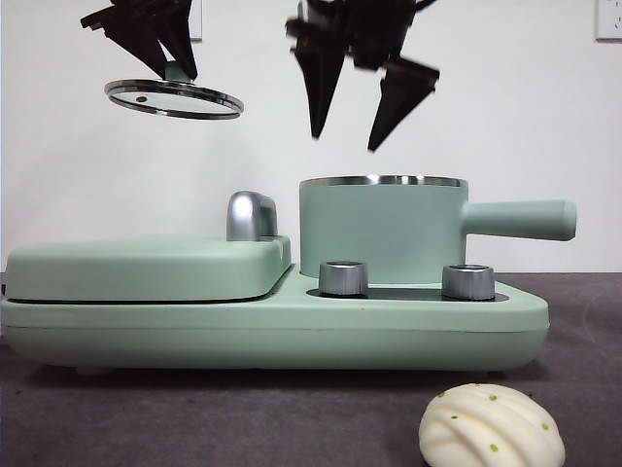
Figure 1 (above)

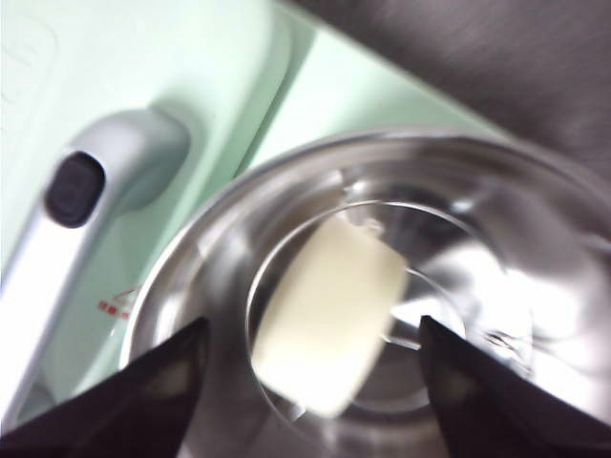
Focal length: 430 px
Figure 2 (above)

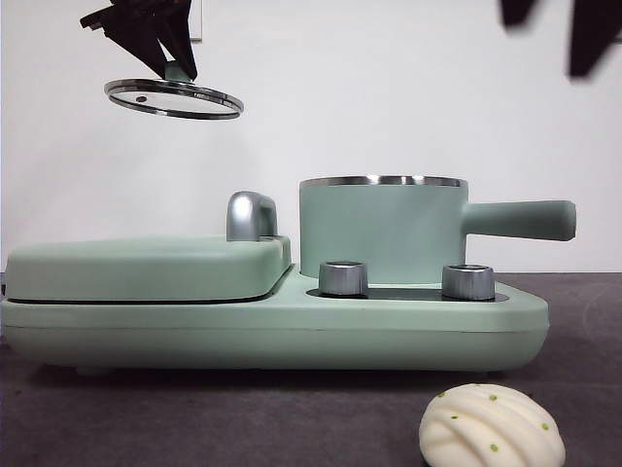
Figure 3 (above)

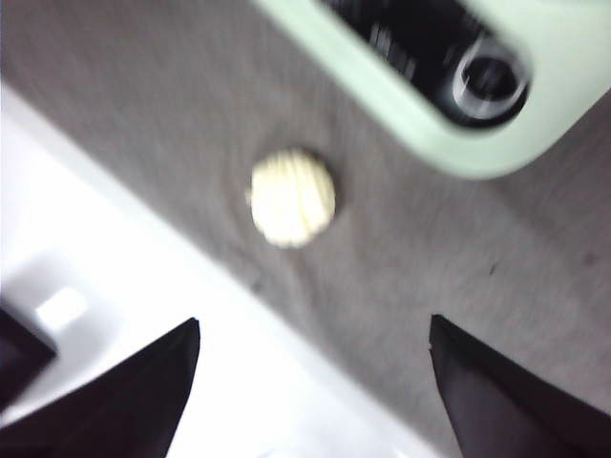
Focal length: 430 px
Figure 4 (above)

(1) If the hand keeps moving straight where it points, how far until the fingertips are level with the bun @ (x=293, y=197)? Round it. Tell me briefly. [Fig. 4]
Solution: Around 6in forward.
